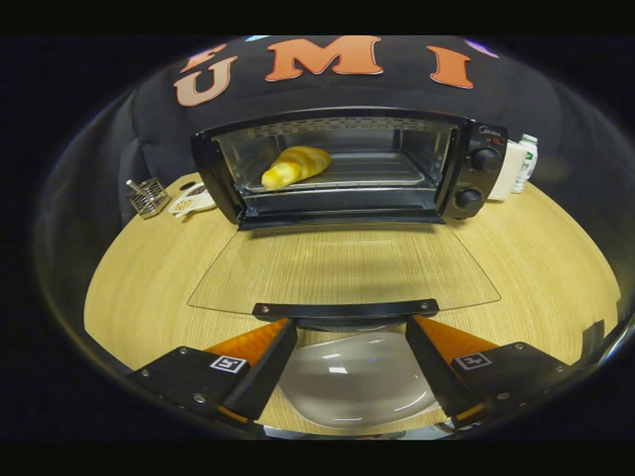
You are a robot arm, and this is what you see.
Prompt: Estimate the distance from the camera to the surface at [331, 141]. (Unit: millimeters) Digits only.
Response: 419

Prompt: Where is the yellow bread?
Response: Inside the open toaster oven

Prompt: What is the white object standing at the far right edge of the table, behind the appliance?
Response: A white bottle

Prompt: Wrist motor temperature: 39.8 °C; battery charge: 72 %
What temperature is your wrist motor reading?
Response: My wrist motor is reading 39.8 °C.

Prompt: Which one is deeper in the image, the point at [352, 383] or the black toaster oven at [477, 178]?
Response: black toaster oven

Prompt: Between the surface at [272, 301] and the yellow croissant-like bread at [296, 166], which is further from where the shot was taken?
Response: yellow croissant-like bread at [296, 166]

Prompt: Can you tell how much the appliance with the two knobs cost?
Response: No, the photo can't show that.

Prompt: Tell me by how much the surface at [224, 213] is farther from the camera than the surface at [352, 317]. (Unit: millimeters) Digits only.
Response: 131

